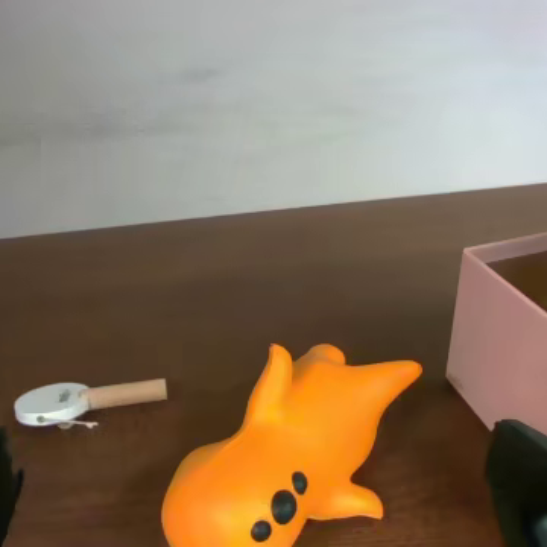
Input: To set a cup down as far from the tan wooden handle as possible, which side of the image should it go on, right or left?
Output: Right
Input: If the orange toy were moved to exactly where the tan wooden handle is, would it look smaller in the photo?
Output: Yes
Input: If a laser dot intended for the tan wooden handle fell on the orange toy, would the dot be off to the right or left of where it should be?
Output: Right
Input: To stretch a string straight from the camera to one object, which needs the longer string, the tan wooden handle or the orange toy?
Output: The tan wooden handle
